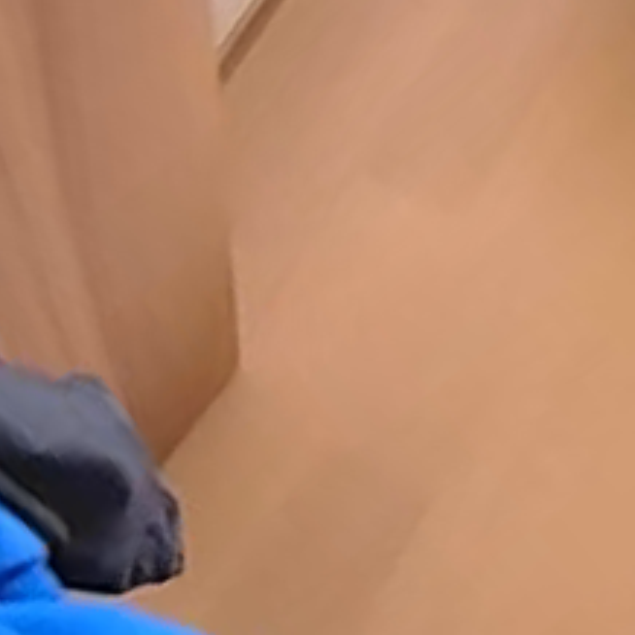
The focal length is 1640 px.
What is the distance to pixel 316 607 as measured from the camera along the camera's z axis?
154.6cm

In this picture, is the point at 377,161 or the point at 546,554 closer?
the point at 546,554

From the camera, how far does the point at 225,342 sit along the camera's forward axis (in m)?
1.584

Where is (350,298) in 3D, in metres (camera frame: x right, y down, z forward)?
(0.035, -0.019, 1.715)

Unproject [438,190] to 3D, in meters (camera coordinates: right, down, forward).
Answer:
(0.129, -0.135, 1.774)

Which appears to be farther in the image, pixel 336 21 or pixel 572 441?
pixel 336 21

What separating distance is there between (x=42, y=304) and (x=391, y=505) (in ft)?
1.919

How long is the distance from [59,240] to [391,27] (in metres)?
0.780

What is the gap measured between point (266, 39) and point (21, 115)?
32.68 inches

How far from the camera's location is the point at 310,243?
5.686ft

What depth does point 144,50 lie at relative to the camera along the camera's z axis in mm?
1118

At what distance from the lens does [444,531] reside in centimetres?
160.0

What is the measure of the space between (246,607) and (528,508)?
0.297m

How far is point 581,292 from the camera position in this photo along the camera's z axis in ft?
5.716

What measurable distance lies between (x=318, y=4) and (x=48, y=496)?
4.399 ft

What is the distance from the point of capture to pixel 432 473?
163.8 cm

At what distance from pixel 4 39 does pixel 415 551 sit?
2.557ft

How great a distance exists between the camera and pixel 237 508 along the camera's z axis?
1591mm

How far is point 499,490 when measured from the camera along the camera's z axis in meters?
1.626

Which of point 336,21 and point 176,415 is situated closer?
point 176,415

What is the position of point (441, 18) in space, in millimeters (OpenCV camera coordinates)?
(138, -333, 1862)
